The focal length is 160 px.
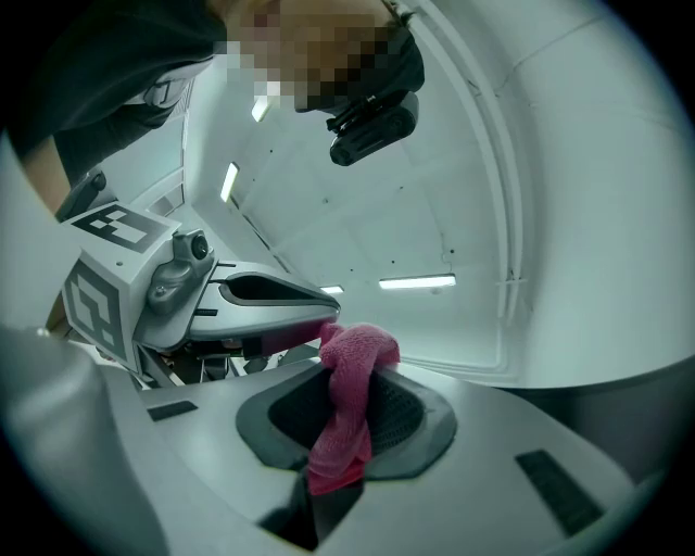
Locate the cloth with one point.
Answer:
[345,425]

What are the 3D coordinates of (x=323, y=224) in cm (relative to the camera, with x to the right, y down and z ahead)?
(-47.0, -99.9, 294.9)

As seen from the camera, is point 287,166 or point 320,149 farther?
point 287,166

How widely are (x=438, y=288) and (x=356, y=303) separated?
238.5cm

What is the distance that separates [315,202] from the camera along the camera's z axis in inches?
106.54

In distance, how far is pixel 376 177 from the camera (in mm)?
1958

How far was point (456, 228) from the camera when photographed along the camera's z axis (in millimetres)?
1923

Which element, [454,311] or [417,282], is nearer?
[417,282]

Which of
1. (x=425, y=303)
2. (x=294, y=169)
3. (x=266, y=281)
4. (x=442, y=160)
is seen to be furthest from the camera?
(x=425, y=303)

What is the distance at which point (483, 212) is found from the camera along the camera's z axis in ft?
5.216

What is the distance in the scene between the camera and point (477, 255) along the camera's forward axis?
6.586 ft

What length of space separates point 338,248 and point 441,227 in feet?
6.241

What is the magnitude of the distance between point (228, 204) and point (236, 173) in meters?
2.121

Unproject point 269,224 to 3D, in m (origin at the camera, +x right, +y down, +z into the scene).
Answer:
(-1.918, -1.316, 3.696)

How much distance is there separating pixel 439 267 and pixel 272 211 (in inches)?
139.60

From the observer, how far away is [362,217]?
2496 mm

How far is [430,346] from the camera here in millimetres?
2655

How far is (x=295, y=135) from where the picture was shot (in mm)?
1970
